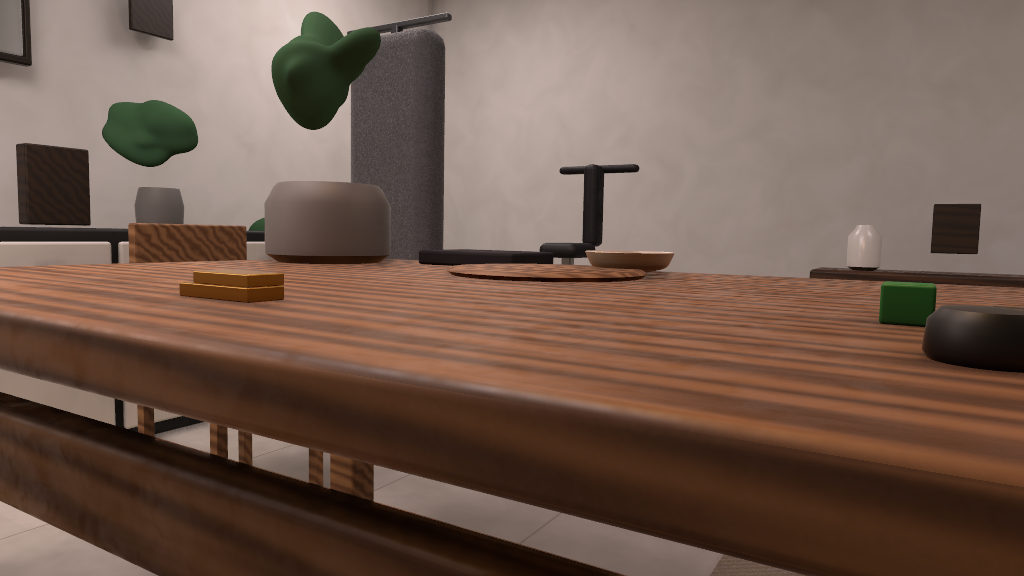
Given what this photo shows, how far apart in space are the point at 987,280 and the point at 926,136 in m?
1.37

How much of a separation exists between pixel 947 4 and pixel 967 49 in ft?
1.00

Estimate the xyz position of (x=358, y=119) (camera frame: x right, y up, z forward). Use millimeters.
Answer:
(-710, 779, 3122)

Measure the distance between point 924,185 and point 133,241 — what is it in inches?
171.23

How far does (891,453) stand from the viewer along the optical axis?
0.25 meters

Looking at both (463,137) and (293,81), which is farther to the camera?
(463,137)

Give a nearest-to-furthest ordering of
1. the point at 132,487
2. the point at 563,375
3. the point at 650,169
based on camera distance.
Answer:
the point at 563,375, the point at 132,487, the point at 650,169

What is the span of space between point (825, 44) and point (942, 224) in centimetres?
166.8

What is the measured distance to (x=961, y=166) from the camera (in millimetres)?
4121

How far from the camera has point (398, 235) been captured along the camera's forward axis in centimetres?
303.8

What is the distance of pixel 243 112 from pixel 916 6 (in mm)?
4349

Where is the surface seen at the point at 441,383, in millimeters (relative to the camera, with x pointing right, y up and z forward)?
(-38, -51, 362)

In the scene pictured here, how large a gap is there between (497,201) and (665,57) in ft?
5.91

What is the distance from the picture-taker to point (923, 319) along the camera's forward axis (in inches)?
23.96

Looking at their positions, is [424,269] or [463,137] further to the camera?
[463,137]

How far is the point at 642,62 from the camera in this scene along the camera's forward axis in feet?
16.80

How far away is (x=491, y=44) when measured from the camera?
5.80 meters

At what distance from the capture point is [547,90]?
5549 millimetres

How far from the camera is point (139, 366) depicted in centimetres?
50.3

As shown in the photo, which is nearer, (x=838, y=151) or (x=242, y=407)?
(x=242, y=407)

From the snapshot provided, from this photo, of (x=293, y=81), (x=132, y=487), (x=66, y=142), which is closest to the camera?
(x=132, y=487)

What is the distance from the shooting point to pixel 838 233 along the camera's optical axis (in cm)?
449.4

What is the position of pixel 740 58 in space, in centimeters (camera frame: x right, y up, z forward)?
(160.8, 161.5, 475.1)
